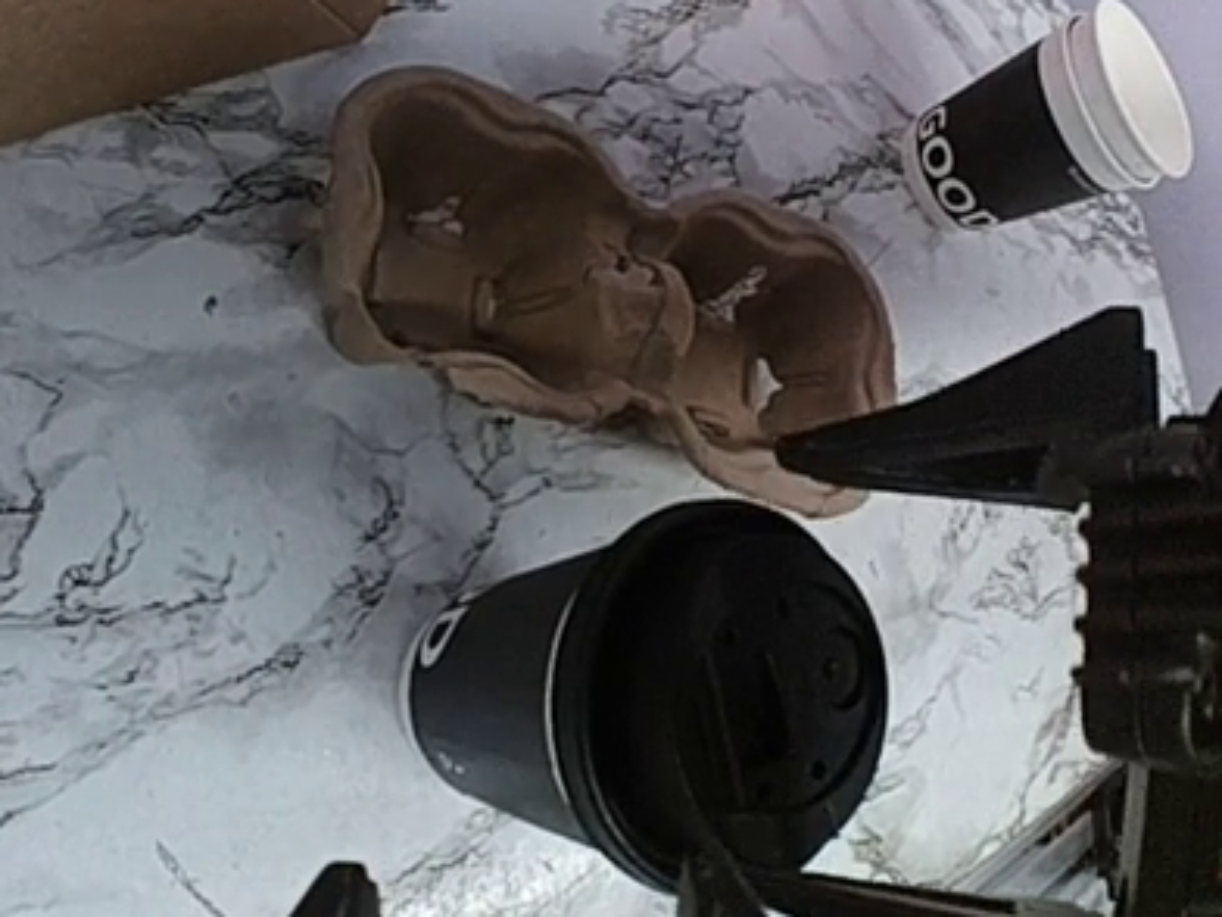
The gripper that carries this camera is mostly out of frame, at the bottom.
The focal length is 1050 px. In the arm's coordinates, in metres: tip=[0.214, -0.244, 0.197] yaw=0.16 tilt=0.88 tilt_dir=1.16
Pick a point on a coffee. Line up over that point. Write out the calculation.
Coffee: pixel (578, 693)
Where the gripper would land: (128, 742)
Offset right in the picture ≈ 0.065 m
Offset up in the picture ≈ 0.018 m
Picture right, in the arm's axes = (cos(yaw), sin(yaw)) = (cos(0.16), sin(0.16)) = (0.987, 0.159)
Picture up, in the arm's axes = (-sin(yaw), cos(yaw)) = (-0.159, 0.987)
Move = offset right * picture right + offset up * picture up = 0.065 * (0.987, 0.159) + 0.018 * (-0.159, 0.987) = (0.061, 0.028) m
New position = tip + move = (0.214, -0.244) + (0.061, 0.028) = (0.275, -0.216) m
Length of the move = sqrt(0.061^2 + 0.028^2) = 0.067 m
Lined up already (within 0.02 m)? 0.067 >= 0.02, so no
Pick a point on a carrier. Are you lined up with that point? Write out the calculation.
Carrier: pixel (593, 291)
Where the gripper would land: (128, 742)
Offset right in the picture ≈ 0.122 m
Offset up in the picture ≈ 0.131 m
Picture right, in the arm's axes = (cos(yaw), sin(yaw)) = (cos(0.16), sin(0.16)) = (0.987, 0.159)
Picture up, in the arm's axes = (-sin(yaw), cos(yaw)) = (-0.159, 0.987)
Move = offset right * picture right + offset up * picture up = 0.122 * (0.987, 0.159) + 0.131 * (-0.159, 0.987) = (0.100, 0.149) m
New position = tip + move = (0.214, -0.244) + (0.100, 0.149) = (0.314, -0.095) m
Length of the move = sqrt(0.100^2 + 0.149^2) = 0.179 m
Lined up (within 0.02 m)? 0.179 >= 0.02, so no
